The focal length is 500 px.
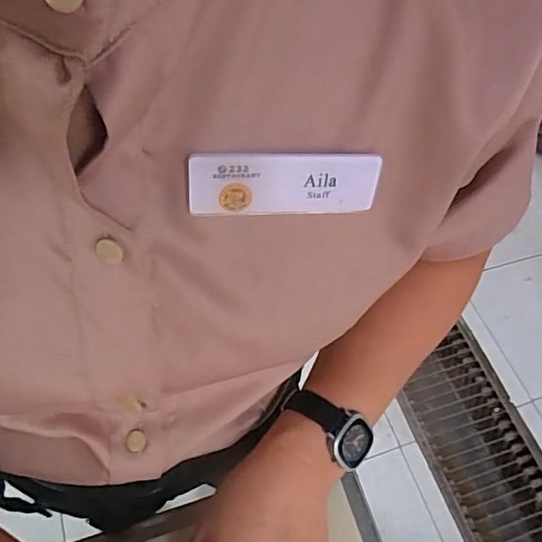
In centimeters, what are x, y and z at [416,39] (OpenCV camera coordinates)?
(5.2, -8.3, 17.9)

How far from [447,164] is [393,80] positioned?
40 millimetres

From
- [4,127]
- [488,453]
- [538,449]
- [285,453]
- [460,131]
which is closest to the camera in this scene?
[4,127]

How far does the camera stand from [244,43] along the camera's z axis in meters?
0.169

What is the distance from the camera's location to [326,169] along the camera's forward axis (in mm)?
196

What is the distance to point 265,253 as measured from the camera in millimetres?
213

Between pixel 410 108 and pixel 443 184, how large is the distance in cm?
3.5

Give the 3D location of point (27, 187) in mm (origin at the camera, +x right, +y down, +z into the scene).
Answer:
(-88, -30, 180)

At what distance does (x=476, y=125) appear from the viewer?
0.188m

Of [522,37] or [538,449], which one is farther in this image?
[538,449]

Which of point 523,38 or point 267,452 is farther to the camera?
point 267,452

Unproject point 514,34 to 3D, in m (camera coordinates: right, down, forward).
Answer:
(0.090, -0.087, 0.185)

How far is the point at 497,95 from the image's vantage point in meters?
0.186

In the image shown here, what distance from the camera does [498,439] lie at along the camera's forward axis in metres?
1.453

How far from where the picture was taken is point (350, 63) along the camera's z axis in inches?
7.20

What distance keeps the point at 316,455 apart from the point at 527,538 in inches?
54.57

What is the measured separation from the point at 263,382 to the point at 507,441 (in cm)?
136.6

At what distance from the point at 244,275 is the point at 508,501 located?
153.4 centimetres

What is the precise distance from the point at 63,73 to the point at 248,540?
0.273 metres

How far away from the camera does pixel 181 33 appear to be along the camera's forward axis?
0.514 ft

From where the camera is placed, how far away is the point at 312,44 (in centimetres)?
17.7

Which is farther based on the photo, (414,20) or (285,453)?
(285,453)

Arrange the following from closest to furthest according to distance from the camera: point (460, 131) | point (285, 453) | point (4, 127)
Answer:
point (4, 127), point (460, 131), point (285, 453)
